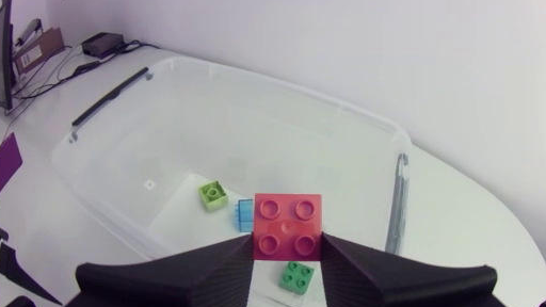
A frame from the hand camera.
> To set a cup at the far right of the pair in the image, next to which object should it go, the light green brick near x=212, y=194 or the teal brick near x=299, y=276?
The teal brick.
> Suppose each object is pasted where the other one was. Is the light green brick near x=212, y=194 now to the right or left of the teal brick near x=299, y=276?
Right.
